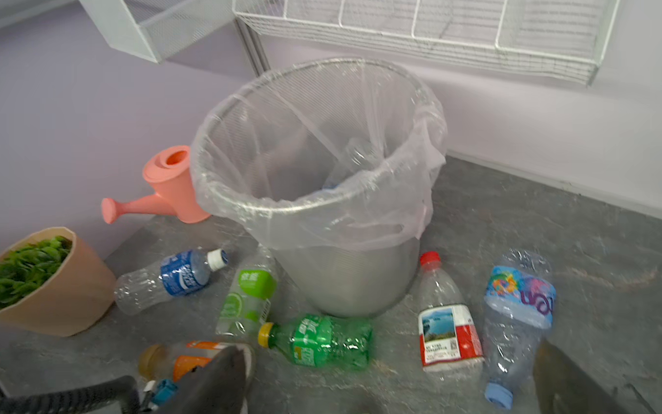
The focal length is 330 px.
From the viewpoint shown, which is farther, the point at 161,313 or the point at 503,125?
the point at 161,313

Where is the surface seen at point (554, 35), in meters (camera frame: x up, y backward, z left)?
(0.227, -0.406, -0.319)

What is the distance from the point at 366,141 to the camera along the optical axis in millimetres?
499

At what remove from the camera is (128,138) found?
0.720 meters

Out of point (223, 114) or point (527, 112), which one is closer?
point (223, 114)

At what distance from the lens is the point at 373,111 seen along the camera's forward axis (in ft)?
1.522

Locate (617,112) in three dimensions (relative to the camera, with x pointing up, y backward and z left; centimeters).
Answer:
(13.6, -43.7, -44.8)

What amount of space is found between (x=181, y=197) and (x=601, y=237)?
2.462 feet

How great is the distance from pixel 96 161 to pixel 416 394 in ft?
2.228

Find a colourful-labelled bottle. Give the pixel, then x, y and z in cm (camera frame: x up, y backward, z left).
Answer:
[516, 300], at (-11.8, -41.7, -25.2)

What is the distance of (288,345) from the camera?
469 mm

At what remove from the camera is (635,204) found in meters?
0.498

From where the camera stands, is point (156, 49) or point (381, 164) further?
point (156, 49)

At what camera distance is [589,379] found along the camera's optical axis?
0.071 meters

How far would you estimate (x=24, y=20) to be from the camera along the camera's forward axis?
564 mm

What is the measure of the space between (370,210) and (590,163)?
47.7 centimetres

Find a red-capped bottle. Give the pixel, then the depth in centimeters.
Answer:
(447, 331), 43.0 centimeters

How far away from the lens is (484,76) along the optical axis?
0.539 meters

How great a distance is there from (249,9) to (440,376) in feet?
2.144
